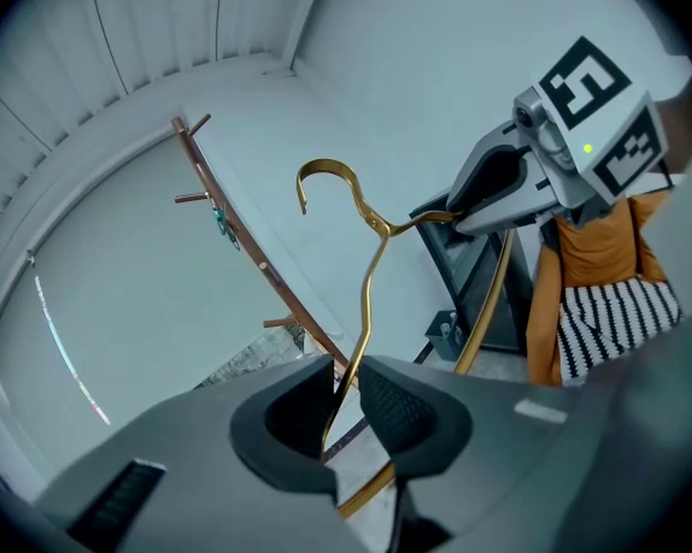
Operator: Less than 50 cm from the camera: is that where the spot at pixel (443, 234) is? Return a boolean.
Robot: False
Operator: Calculate the distance from the spot at pixel (347, 98) to the spot at pixel (443, 234). In cm, please. Reply in plain English.
Robot: About 119.2 cm, straight-line.
Operator: How far are the spot at pixel (329, 178) and the spot at pixel (397, 245) from each other (cm)? Reply in plain English.
Robot: It comes to 66.2 cm.
